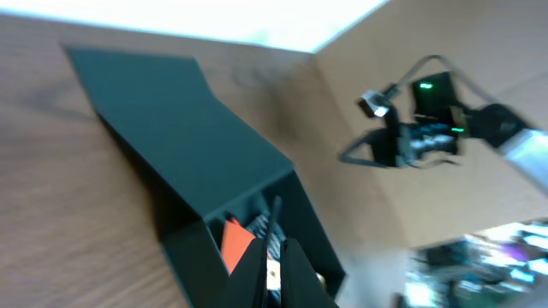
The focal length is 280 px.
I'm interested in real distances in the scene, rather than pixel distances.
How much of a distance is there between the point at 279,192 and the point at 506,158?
1.130 ft

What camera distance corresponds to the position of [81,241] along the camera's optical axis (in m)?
0.245

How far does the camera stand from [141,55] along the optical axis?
15.44 inches

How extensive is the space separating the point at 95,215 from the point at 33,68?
160 millimetres

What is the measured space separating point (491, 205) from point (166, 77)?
1.016m

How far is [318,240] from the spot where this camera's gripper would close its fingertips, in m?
0.353

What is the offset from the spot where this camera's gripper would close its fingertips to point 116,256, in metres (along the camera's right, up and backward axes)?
(-0.151, -0.063, -0.167)

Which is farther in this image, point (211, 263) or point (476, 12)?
point (476, 12)

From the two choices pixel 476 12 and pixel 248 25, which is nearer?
pixel 248 25

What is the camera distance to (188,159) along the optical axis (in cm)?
31.1

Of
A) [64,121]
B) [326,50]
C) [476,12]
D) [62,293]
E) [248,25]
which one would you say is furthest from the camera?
[326,50]

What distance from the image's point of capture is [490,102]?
0.803m

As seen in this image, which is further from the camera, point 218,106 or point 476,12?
point 476,12

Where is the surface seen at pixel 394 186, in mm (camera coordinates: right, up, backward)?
(433, -119, -1013)

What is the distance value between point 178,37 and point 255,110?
7.56 inches

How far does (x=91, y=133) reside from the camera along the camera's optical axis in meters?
0.292

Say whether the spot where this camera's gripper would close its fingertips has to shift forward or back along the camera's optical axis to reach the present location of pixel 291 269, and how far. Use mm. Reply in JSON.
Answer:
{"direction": "back", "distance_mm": 25}

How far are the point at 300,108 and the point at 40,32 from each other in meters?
0.553

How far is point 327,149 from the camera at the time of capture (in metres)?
0.775

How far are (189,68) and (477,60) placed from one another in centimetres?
81.3

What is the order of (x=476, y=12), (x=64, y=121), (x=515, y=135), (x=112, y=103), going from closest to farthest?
1. (x=64, y=121)
2. (x=112, y=103)
3. (x=515, y=135)
4. (x=476, y=12)

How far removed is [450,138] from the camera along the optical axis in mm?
452

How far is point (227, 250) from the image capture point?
32.0cm

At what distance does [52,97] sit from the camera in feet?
0.909

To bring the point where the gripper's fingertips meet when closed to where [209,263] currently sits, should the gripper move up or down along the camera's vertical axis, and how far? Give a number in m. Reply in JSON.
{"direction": "down", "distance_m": 0.071}

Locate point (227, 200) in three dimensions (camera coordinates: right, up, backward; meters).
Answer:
(-0.051, -0.048, -0.291)

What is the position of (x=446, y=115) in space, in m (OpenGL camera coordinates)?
(0.279, 0.063, -0.451)
